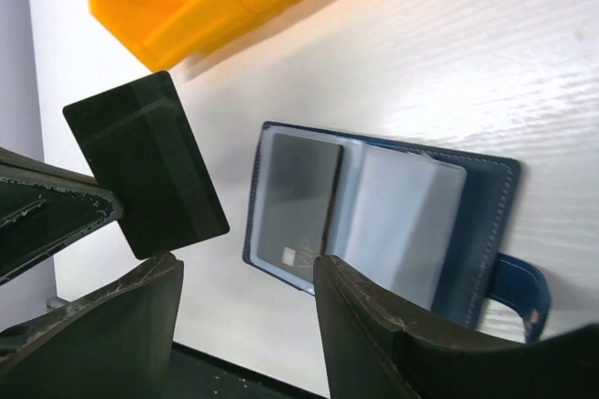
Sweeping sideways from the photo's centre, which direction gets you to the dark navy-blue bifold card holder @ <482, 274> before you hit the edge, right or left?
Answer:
right
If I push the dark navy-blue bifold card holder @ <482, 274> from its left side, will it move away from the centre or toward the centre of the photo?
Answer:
away from the centre
